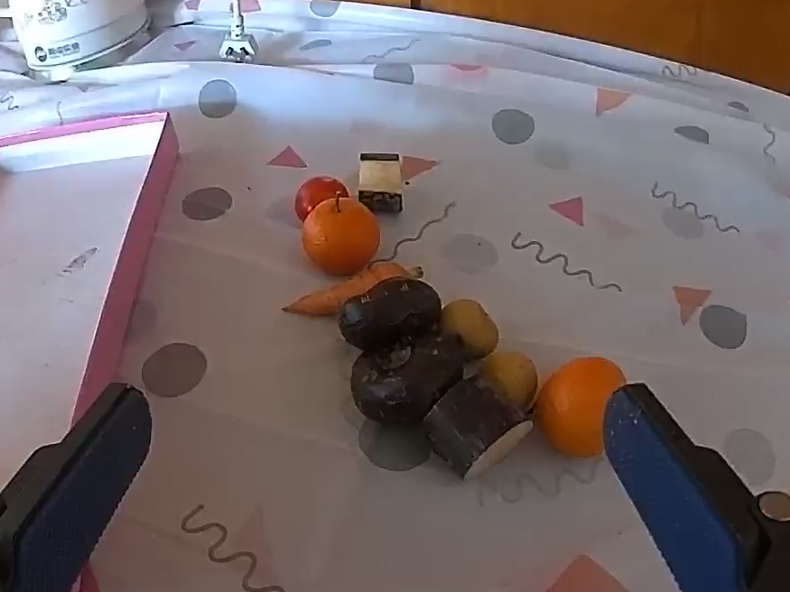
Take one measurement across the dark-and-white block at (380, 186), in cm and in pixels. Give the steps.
Real size ≈ 3.5 cm
Edge pixels: (380, 152), (380, 214)
Size in pixels = 214 - 152 = 62 px
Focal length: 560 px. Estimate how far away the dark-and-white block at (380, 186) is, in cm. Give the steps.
Distance from the camera = focal length * real size / size in pixels = 560 * 3.5 / 62 = 31.6 cm
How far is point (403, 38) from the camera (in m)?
0.490
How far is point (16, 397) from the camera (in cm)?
21.5
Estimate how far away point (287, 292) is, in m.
0.277
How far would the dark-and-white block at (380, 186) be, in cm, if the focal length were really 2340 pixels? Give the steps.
Distance from the camera = focal length * real size / size in pixels = 2340 * 3.5 / 62 = 132.1 cm
